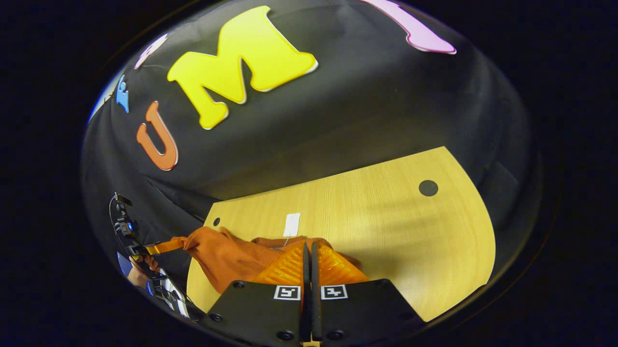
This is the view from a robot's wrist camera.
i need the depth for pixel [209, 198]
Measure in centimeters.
70.6
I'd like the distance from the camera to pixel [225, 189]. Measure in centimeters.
60.6
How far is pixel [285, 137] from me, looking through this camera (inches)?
15.4
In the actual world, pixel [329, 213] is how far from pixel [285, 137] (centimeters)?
26.6
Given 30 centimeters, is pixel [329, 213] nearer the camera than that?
No
